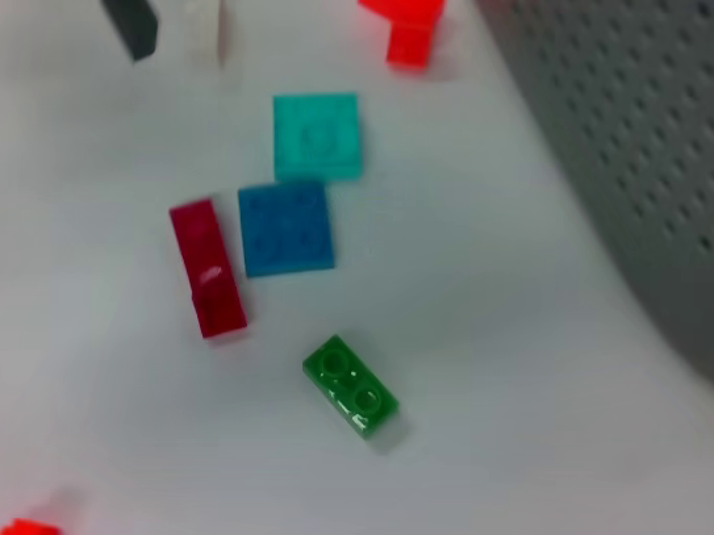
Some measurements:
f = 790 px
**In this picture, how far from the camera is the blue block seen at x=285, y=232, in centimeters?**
28.4 centimeters

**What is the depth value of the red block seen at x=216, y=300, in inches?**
10.8 inches

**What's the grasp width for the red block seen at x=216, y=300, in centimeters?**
1.5 centimeters

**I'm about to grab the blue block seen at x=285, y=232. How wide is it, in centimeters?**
3.1 centimeters

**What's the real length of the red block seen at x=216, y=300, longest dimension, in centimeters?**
4.8 centimeters

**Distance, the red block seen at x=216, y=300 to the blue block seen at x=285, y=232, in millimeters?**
35 millimeters

